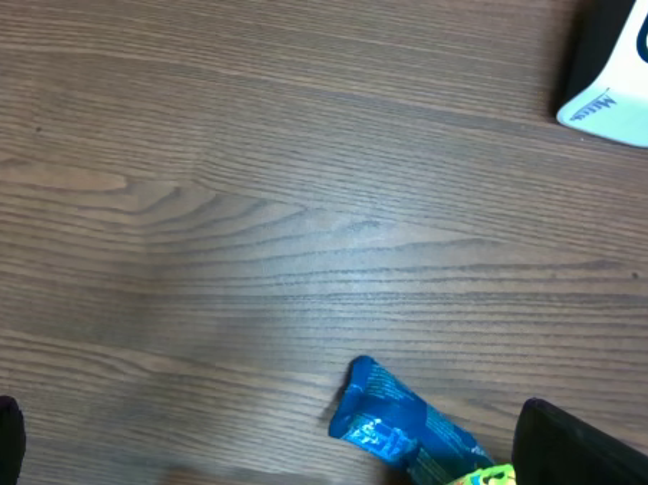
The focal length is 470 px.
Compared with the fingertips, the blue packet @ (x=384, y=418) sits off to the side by 0.082 m to the right.
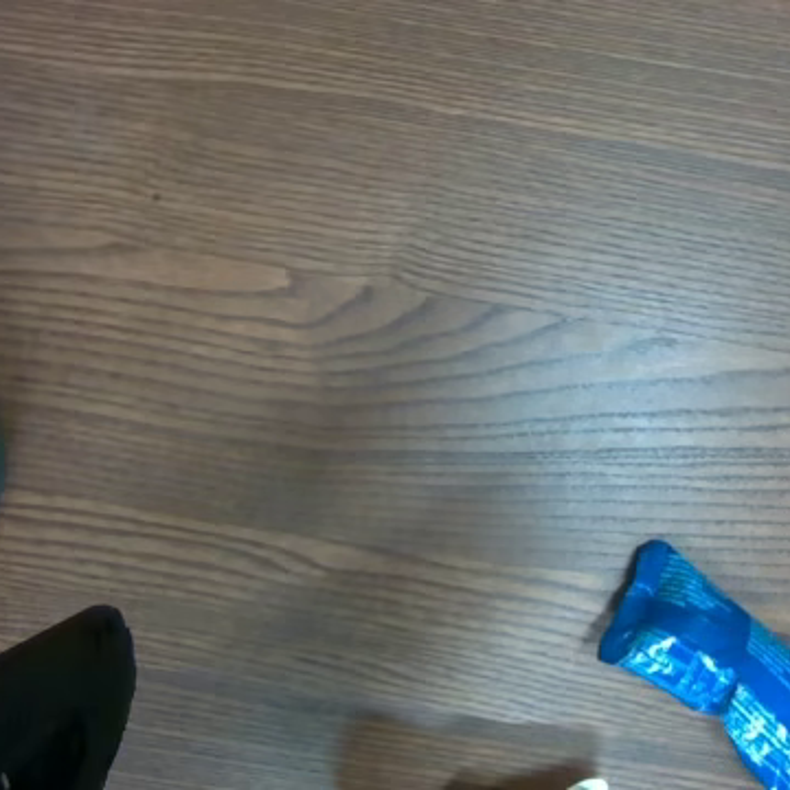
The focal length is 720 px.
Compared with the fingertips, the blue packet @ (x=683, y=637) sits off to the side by 0.082 m to the right.
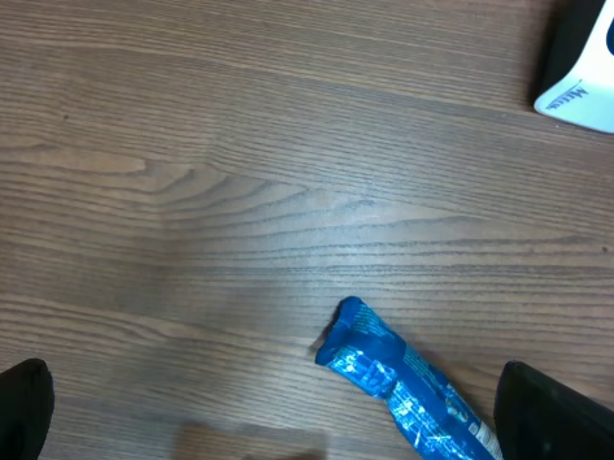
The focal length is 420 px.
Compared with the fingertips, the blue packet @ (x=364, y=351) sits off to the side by 0.070 m to the right.
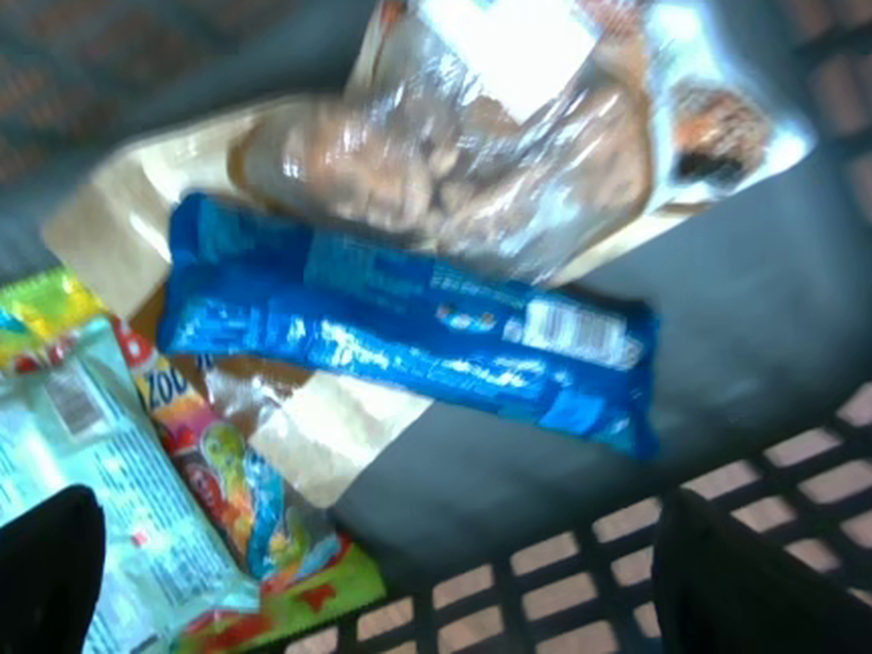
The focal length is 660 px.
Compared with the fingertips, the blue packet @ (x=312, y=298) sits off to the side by 0.020 m to the left.
